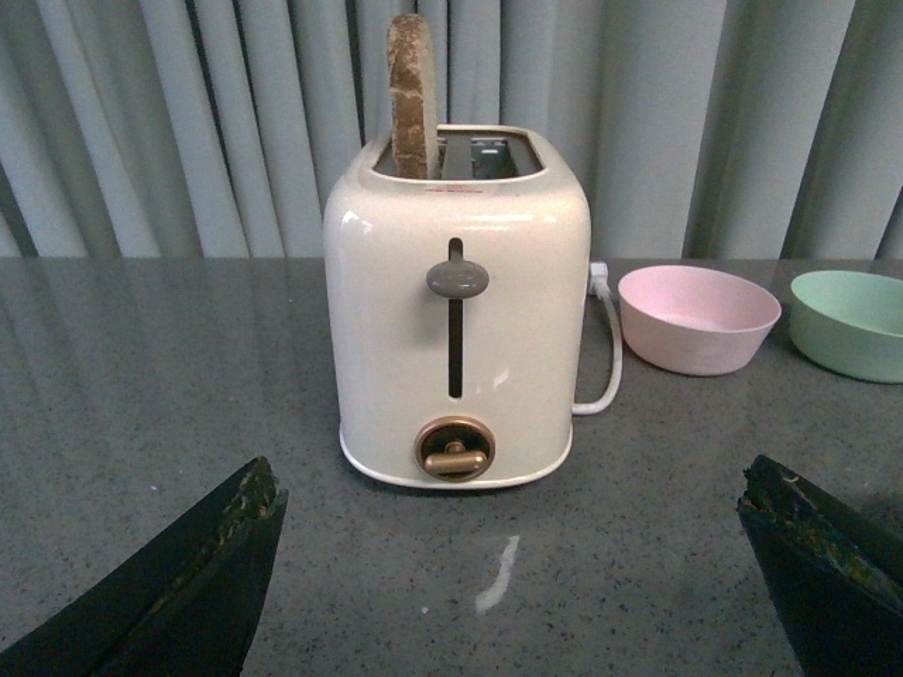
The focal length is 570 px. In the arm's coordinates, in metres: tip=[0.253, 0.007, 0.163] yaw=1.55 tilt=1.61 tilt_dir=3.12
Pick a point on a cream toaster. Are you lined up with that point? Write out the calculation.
Cream toaster: at (455, 298)
Going straight down, the gripper lands: below the picture
Offset right in the picture ≈ -0.006 m
Offset up in the picture ≈ 0.117 m
Picture right, in the arm's axes = (cos(yaw), sin(yaw)) = (cos(1.55), sin(1.55)) = (0.021, 1.000)
Picture up, in the arm's axes = (-sin(yaw), cos(yaw)) = (-1.000, 0.021)
Move = offset right · picture right + offset up · picture up = -0.006 · (0.021, 1.000) + 0.117 · (-1.000, 0.021) = (-0.117, -0.004) m
New position = tip + move = (0.253, 0.007) + (-0.117, -0.004) = (0.136, 0.003) m
Distance to move = √((-0.117)² + (-0.004)²) = 0.117 m
Lined up (within 0.02 m)? 0.117 ≥ 0.02, so no
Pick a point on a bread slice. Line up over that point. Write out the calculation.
Bread slice: at (414, 98)
Going straight down, the gripper lands: below the picture
Offset right in the picture ≈ -0.028 m
Offset up in the picture ≈ 0.234 m
Picture right, in the arm's axes = (cos(yaw), sin(yaw)) = (cos(1.55), sin(1.55)) = (0.021, 1.000)
Picture up, in the arm's axes = (-sin(yaw), cos(yaw)) = (-1.000, 0.021)
Move = offset right · picture right + offset up · picture up = -0.028 · (0.021, 1.000) + 0.234 · (-1.000, 0.021) = (-0.235, -0.023) m
New position = tip + move = (0.253, 0.007) + (-0.235, -0.023) = (0.018, -0.016) m
Distance to move = √((-0.235)² + (-0.023)²) = 0.236 m
Lined up to begin with (within 0.02 m)? 0.236 ≥ 0.02, so no
